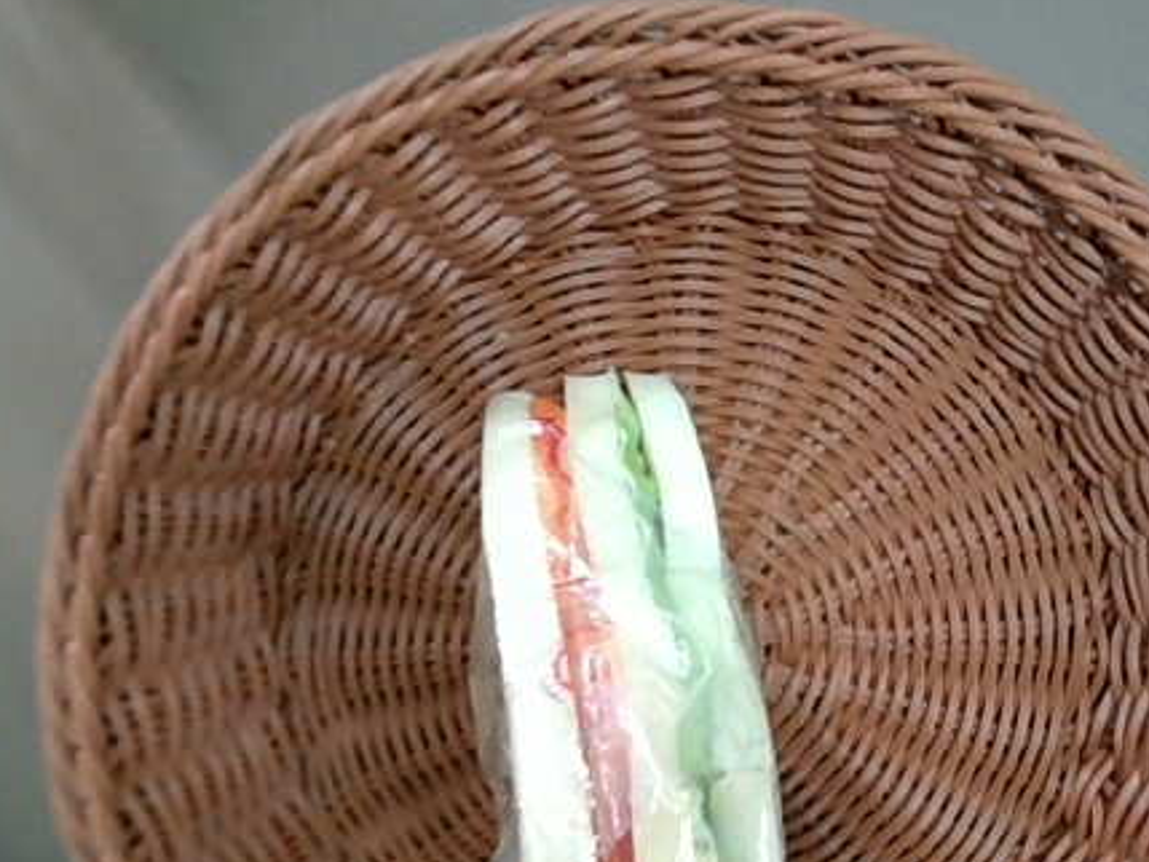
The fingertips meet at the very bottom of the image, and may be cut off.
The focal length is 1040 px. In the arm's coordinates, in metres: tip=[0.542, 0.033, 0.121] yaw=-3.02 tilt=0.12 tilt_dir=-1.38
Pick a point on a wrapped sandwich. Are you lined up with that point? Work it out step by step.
Wrapped sandwich: at (625, 745)
Spot straight below the gripper: (634, 808)
Offset right in the image ≈ -0.002 m
Offset up in the image ≈ 0.008 m
Image right, in the arm's axes = (cos(yaw), sin(yaw)) = (cos(-3.02), sin(-3.02)) = (-0.993, -0.121)
Image up, in the arm's axes = (-sin(yaw), cos(yaw)) = (0.121, -0.993)
Move = offset right · image right + offset up · image up = -0.002 · (-0.993, -0.121) + 0.008 · (0.121, -0.993) = (0.003, -0.008) m
New position = tip + move = (0.542, 0.033) + (0.003, -0.008) = (0.545, 0.025) m
Distance to move = √(0.003² + (-0.008)²) = 0.009 m
Lined up (within 0.02 m)? 0.009 < 0.02, so yes
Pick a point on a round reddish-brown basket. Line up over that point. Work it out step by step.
Round reddish-brown basket: at (1043, 493)
Spot straight below the gripper: (634, 808)
Offset right in the image ≈ 0.101 m
Offset up in the image ≈ 0.049 m
Image right, in the arm's axes = (cos(yaw), sin(yaw)) = (cos(-3.02), sin(-3.02)) = (-0.993, -0.121)
Image up, in the arm's axes = (-sin(yaw), cos(yaw)) = (0.121, -0.993)
Move = offset right · image right + offset up · image up = 0.101 · (-0.993, -0.121) + 0.049 · (0.121, -0.993) = (-0.094, -0.061) m
New position = tip + move = (0.542, 0.033) + (-0.094, -0.061) = (0.448, -0.028) m
Distance to move = √((-0.094)² + (-0.061)²) = 0.112 m
Lined up before moving (within 0.02 m)? 0.112 ≥ 0.02, so no
